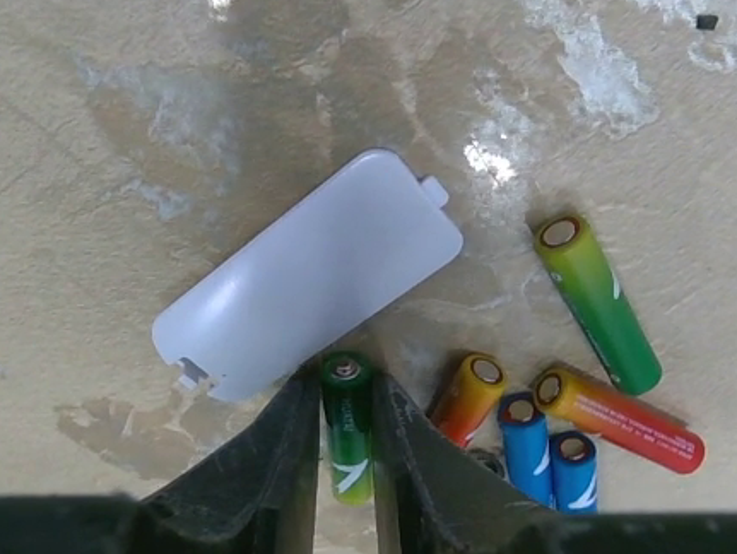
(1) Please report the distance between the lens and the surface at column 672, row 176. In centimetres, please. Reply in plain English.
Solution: In camera coordinates, the surface at column 672, row 176 has a depth of 11.8 centimetres.
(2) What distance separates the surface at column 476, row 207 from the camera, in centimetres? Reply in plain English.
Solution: Looking through the camera, the surface at column 476, row 207 is about 12.2 centimetres away.
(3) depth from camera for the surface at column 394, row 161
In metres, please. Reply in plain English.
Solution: The surface at column 394, row 161 appears at a camera distance of 0.115 metres.
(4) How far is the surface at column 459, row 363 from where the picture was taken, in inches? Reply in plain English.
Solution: The surface at column 459, row 363 appears at a camera distance of 5.7 inches.
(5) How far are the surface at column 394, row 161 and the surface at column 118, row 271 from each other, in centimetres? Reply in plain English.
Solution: The direct distance between the surface at column 394, row 161 and the surface at column 118, row 271 works out to 5.8 centimetres.
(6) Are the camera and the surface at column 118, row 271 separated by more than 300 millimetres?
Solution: no
